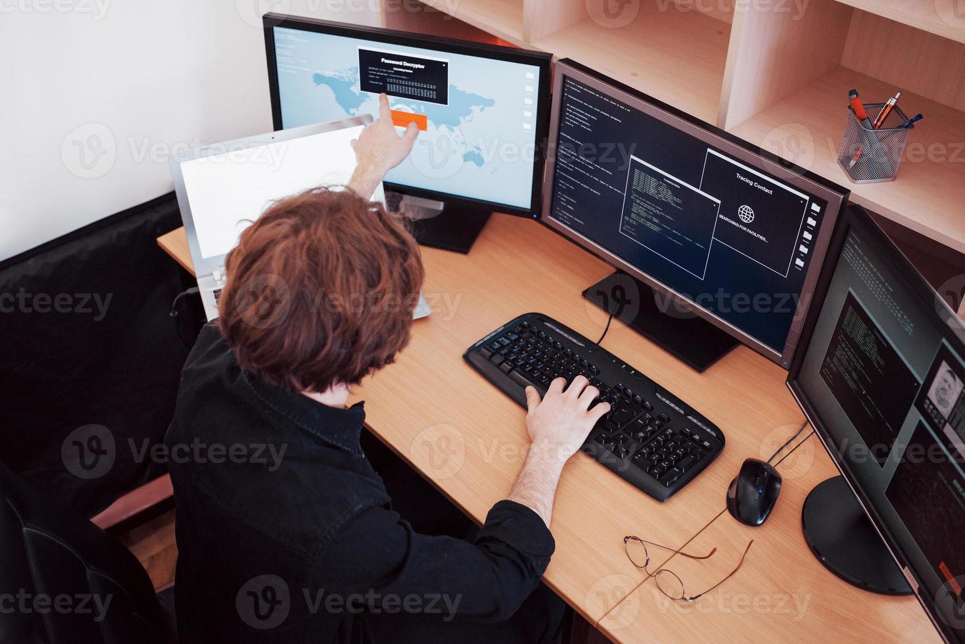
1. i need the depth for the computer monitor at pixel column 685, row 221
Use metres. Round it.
2.1 m
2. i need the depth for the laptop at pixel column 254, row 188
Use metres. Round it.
2.2 m
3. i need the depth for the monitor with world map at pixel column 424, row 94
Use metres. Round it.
2.3 m
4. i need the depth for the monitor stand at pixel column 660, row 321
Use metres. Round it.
2.3 m
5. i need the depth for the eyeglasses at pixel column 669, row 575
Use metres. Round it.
1.9 m
